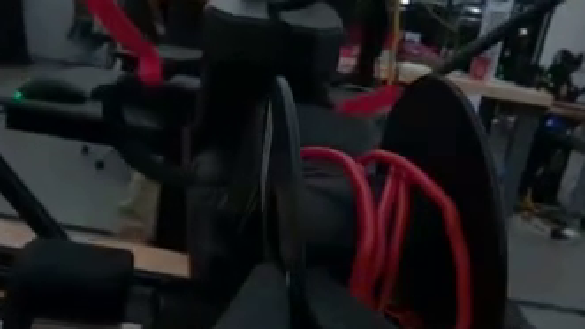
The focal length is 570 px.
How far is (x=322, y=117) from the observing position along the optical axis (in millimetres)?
206

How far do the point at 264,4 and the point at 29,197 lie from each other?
0.45 metres

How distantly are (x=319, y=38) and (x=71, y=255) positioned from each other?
0.13 meters

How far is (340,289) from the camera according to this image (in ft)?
0.30

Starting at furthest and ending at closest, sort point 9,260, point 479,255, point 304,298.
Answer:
1. point 9,260
2. point 479,255
3. point 304,298

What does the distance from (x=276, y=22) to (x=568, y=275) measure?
343.1cm

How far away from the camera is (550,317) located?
105.62 inches

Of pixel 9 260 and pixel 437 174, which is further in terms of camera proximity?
pixel 9 260

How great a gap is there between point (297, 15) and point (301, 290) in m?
0.18

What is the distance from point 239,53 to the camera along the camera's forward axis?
0.804 feet

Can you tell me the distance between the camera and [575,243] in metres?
3.81

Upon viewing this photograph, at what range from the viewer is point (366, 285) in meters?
0.13

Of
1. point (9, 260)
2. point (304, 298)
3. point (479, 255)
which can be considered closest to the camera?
point (304, 298)

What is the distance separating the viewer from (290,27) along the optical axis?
240 mm

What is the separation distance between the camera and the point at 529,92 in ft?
8.07

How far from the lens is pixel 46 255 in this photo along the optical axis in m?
0.18

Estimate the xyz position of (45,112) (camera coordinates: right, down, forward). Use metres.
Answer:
(-0.439, -0.093, 0.979)

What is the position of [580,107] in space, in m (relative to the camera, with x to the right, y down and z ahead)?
(1.884, -0.372, 3.988)

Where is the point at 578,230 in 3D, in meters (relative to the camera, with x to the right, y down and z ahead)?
(1.870, 0.443, 3.936)

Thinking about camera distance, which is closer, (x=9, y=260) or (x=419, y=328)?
(x=419, y=328)

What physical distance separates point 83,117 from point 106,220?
6.298 feet

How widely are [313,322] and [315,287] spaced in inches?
0.43

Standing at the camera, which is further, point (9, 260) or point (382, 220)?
point (9, 260)
